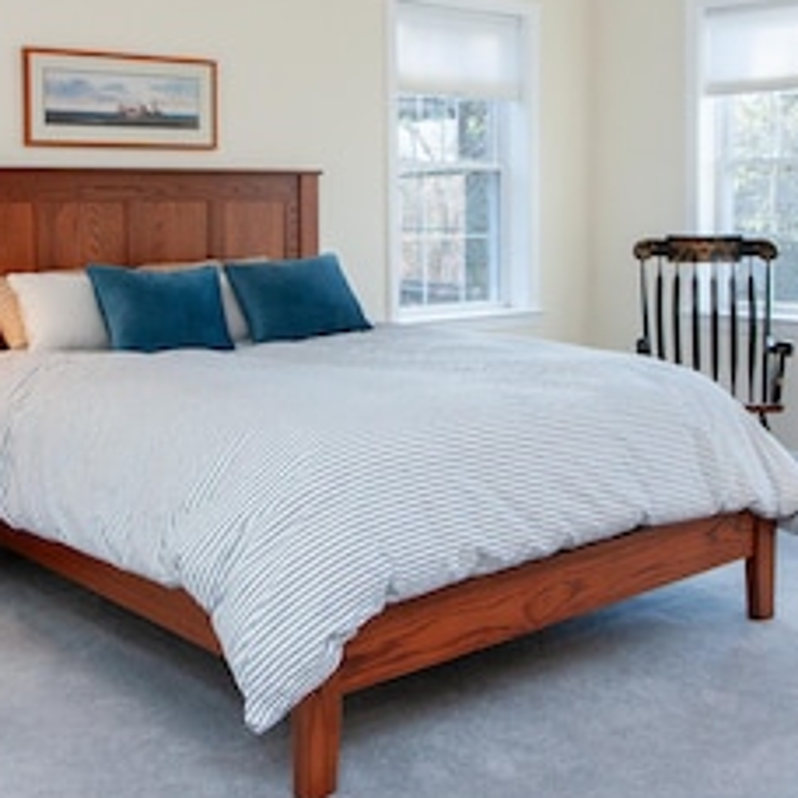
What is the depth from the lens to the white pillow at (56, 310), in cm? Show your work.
Opposite edges: (8, 275), (106, 348)
Actual span parallel to the image plane: about 40.8 cm
Apparent span = sqrt((106 - 8)^2 + (348 - 275)^2) = 122 px
Focal length: about 1250 px
Distance = focal length * actual span / apparent span = 1250 * 40.8 / 122 = 418.0 cm
